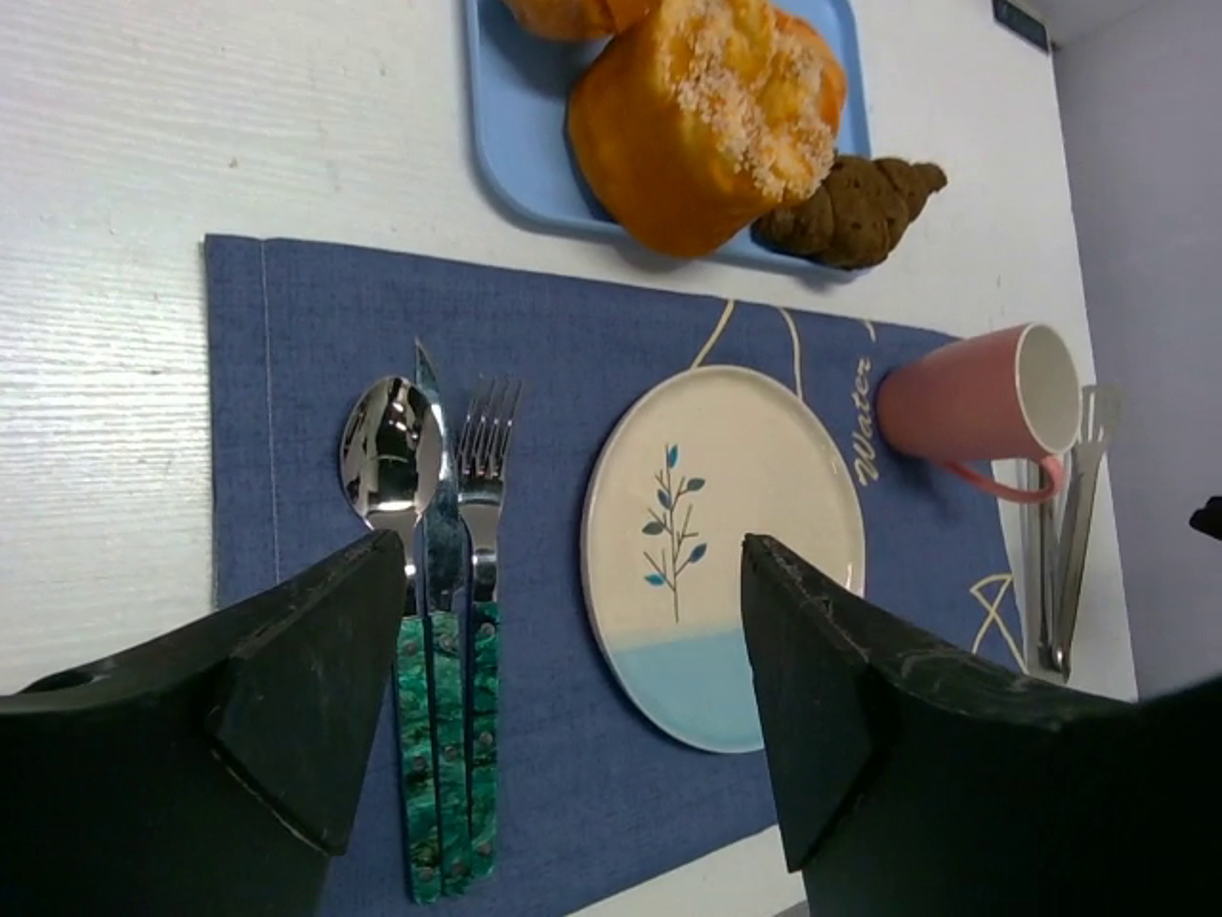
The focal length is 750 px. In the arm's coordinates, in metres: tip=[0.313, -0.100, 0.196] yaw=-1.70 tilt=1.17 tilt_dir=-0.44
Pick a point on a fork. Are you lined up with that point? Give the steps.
Fork: pixel (493, 402)
Going straight down, the gripper lands at: (319, 574)
Error right in the picture ≈ 0.071 m
Error up in the picture ≈ 0.080 m
Picture right, in the arm's axes = (cos(yaw), sin(yaw)) = (cos(-1.70), sin(-1.70)) = (-0.129, -0.992)
Picture up, in the arm's axes = (-sin(yaw), cos(yaw)) = (0.992, -0.129)
Move = error right × picture right + error up × picture up = 0.071 × (-0.129, -0.992) + 0.080 × (0.992, -0.129) = (0.070, -0.081) m
Goal = tip + move = (0.313, -0.100) + (0.070, -0.081) = (0.383, -0.181) m
Length of the move = √(0.070² + (-0.081)²) = 0.107 m
Lined up (within 0.02 m)? 0.107 ≥ 0.02, so no
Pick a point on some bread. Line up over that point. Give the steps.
Bread: pixel (707, 109)
Going straight down, the gripper lands at: (319, 574)
Error right in the picture ≈ 0.122 m
Error up in the picture ≈ 0.196 m
Picture right, in the arm's axes = (cos(yaw), sin(yaw)) = (cos(-1.70), sin(-1.70)) = (-0.129, -0.992)
Picture up, in the arm's axes = (-sin(yaw), cos(yaw)) = (0.992, -0.129)
Move = error right × picture right + error up × picture up = 0.122 × (-0.129, -0.992) + 0.196 × (0.992, -0.129) = (0.179, -0.146) m
Goal = tip + move = (0.313, -0.100) + (0.179, -0.146) = (0.492, -0.246) m
Length of the move = √(0.179² + (-0.146)²) = 0.231 m
Lined up already (within 0.02 m)? 0.231 ≥ 0.02, so no
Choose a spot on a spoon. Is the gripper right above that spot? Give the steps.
Spoon: pixel (392, 434)
Going straight down, the gripper lands at: (319, 574)
Error right in the picture ≈ 0.017 m
Error up in the picture ≈ 0.054 m
Picture right, in the arm's axes = (cos(yaw), sin(yaw)) = (cos(-1.70), sin(-1.70)) = (-0.129, -0.992)
Picture up, in the arm's axes = (-sin(yaw), cos(yaw)) = (0.992, -0.129)
Move = error right × picture right + error up × picture up = 0.017 × (-0.129, -0.992) + 0.054 × (0.992, -0.129) = (0.051, -0.024) m
Goal = tip + move = (0.313, -0.100) + (0.051, -0.024) = (0.364, -0.124) m
Length of the move = √(0.051² + (-0.024)²) = 0.056 m
Lined up (within 0.02 m)? 0.056 ≥ 0.02, so no
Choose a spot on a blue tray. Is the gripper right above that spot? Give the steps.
Blue tray: pixel (524, 75)
Going straight down, the gripper lands at: (319, 574)
Error right in the picture ≈ 0.080 m
Error up in the picture ≈ 0.250 m
Picture right, in the arm's axes = (cos(yaw), sin(yaw)) = (cos(-1.70), sin(-1.70)) = (-0.129, -0.992)
Picture up, in the arm's axes = (-sin(yaw), cos(yaw)) = (0.992, -0.129)
Move = error right × picture right + error up × picture up = 0.080 × (-0.129, -0.992) + 0.250 × (0.992, -0.129) = (0.238, -0.112) m
Goal = tip + move = (0.313, -0.100) + (0.238, -0.112) = (0.551, -0.212) m
Length of the move = √(0.238² + (-0.112)²) = 0.263 m
Lined up (within 0.02 m)? 0.263 ≥ 0.02, so no
